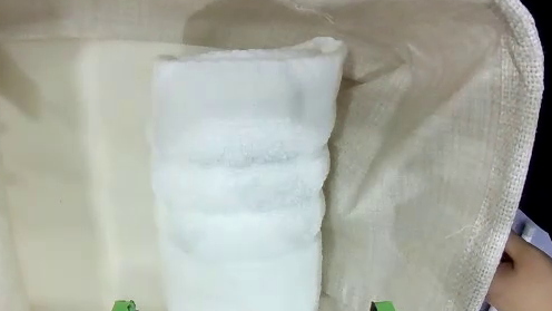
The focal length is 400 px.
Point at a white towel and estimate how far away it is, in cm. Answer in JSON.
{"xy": [243, 119], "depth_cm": 13.5}
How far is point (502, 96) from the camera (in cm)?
10.7
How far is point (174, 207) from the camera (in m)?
0.15
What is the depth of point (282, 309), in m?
0.18
